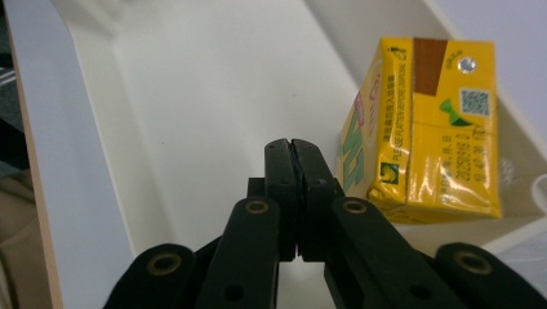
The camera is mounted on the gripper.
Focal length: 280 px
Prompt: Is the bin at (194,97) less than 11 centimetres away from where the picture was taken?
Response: no

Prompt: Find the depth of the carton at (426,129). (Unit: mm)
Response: 92 millimetres

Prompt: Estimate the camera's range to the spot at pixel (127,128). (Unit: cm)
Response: 21.4 centimetres

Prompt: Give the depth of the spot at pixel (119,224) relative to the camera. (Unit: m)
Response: 0.205 metres

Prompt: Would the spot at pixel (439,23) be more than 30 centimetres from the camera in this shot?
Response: no

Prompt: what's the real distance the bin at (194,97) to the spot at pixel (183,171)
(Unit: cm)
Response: 6.2 centimetres

